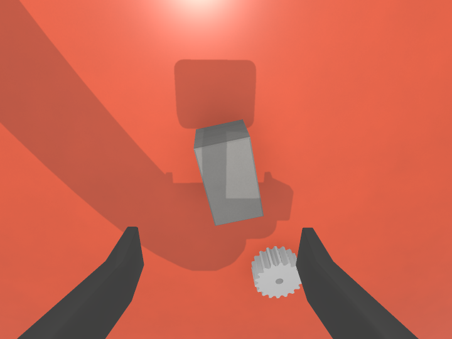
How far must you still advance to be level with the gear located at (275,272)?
8.4 cm
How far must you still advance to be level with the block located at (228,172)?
6.3 cm
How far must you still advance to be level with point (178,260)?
10.1 cm
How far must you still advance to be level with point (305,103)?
10.7 cm
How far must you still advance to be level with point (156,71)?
10.2 cm
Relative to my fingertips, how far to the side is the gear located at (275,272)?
4.9 cm right
